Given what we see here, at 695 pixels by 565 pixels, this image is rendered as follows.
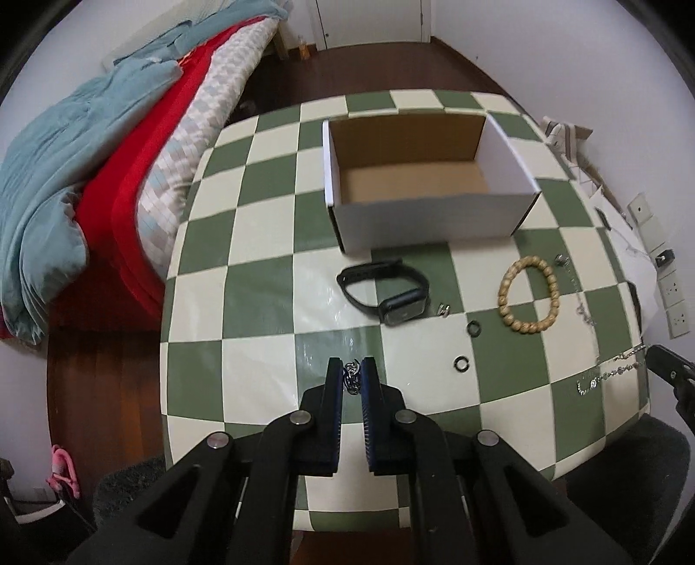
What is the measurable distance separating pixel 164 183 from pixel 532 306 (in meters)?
0.520

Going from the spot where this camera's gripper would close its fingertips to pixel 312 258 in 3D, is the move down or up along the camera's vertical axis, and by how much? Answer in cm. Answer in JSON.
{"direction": "up", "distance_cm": 6.9}

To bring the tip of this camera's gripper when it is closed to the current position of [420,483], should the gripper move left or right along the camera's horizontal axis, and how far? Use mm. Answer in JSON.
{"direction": "right", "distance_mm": 16}

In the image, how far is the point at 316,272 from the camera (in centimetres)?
24.4

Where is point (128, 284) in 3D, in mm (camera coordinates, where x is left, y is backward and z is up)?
(402, -361, 18)

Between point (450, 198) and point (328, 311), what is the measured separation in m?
0.136

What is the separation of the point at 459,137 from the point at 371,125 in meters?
0.101

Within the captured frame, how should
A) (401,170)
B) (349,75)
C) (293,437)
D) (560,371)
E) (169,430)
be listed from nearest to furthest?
1. (293,437)
2. (560,371)
3. (169,430)
4. (401,170)
5. (349,75)

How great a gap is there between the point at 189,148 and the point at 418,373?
20.26 inches

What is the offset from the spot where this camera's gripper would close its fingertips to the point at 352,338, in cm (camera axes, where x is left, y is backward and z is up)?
(-0.3, -8.9, -0.1)

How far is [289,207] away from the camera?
276mm

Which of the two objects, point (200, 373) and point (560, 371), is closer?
point (560, 371)

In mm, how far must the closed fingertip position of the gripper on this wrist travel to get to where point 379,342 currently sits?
88

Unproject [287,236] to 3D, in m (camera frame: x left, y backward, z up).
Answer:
(0.063, -0.263, 0.060)

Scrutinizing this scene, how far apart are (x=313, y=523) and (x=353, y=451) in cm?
8.1

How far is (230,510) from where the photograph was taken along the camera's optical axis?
5.0 centimetres

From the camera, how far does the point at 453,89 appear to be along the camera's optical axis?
3.400 feet

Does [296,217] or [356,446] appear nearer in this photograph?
[356,446]

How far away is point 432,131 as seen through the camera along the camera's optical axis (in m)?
0.238

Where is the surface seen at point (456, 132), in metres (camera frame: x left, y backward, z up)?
(-0.117, -0.236, 0.178)

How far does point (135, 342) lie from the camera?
2.342ft

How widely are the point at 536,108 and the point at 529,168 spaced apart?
1.018 m

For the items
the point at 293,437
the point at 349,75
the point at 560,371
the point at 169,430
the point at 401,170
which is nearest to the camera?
the point at 293,437

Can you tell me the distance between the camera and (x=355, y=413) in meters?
0.197

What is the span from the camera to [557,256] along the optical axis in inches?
8.52

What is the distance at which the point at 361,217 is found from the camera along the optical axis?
20.2 centimetres
